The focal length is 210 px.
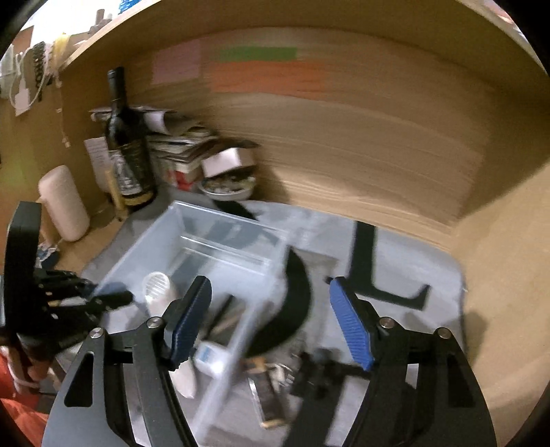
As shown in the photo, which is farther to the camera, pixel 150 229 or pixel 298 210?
pixel 298 210

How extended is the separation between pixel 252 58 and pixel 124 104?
0.750ft

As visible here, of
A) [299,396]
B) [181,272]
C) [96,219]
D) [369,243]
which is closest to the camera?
[299,396]

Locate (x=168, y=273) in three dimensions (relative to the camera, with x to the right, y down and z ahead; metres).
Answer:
(-0.143, 0.066, 0.272)

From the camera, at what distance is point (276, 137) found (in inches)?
14.46

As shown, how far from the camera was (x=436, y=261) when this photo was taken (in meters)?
0.27

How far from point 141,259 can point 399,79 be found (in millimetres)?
448

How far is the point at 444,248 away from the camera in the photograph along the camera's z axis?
12.96 inches

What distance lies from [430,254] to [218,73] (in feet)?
1.66

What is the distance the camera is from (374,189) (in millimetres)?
352

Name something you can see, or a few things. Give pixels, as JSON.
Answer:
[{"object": "pale cylinder", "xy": [64, 203]}]

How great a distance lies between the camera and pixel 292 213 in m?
0.38

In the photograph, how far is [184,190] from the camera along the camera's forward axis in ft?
1.22

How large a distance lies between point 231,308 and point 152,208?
0.24 m

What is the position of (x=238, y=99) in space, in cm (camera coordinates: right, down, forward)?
(-5.7, -24.1, 34.1)

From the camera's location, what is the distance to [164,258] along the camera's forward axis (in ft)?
0.88

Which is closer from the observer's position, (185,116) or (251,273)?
(251,273)

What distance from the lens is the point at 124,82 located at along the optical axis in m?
0.21
